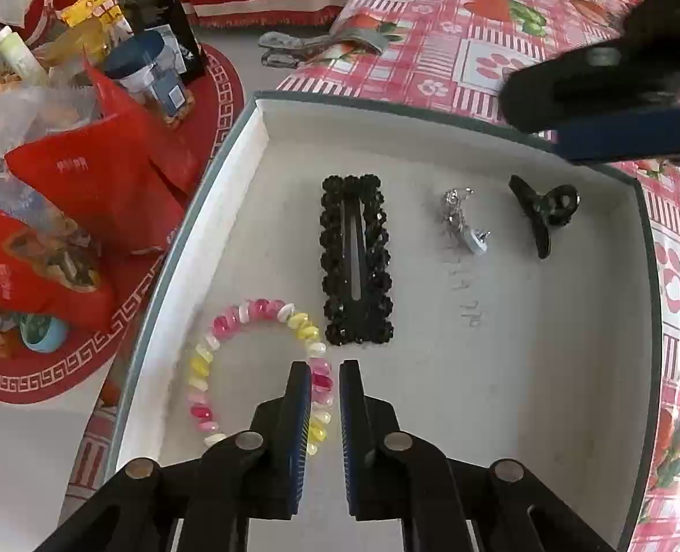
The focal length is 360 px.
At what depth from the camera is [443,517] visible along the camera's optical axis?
5.5 centimetres

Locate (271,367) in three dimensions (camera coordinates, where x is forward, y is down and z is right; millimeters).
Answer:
(141, 37, -28)

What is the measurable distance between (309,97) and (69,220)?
0.349 metres

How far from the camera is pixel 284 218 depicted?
0.168 m

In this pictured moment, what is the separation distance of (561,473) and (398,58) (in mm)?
268

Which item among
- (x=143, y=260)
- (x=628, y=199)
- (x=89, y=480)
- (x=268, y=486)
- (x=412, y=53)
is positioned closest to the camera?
(x=268, y=486)

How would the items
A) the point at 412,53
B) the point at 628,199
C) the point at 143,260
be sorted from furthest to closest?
the point at 143,260 > the point at 412,53 > the point at 628,199

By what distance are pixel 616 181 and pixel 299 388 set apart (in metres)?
0.181

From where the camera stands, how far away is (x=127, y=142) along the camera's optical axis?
0.242m

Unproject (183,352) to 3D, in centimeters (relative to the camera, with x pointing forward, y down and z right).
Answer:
(14.2, 3.3, -6.8)

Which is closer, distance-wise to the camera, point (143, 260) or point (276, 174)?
point (276, 174)

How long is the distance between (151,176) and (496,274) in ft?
1.031

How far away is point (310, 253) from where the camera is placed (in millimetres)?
160

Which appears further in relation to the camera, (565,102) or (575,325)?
(575,325)

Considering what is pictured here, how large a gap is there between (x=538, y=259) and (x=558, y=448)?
0.290ft

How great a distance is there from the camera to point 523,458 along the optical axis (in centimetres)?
12.2

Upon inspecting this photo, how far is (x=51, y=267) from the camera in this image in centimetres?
27.7

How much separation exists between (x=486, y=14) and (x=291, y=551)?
403mm

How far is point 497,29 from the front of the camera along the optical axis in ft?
0.754

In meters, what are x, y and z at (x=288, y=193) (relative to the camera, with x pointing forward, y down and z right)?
(0.172, -0.041, -0.025)

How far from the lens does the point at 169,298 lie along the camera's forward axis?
0.129m

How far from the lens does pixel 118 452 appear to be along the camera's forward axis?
4.07 inches

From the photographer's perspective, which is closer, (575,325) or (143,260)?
(575,325)
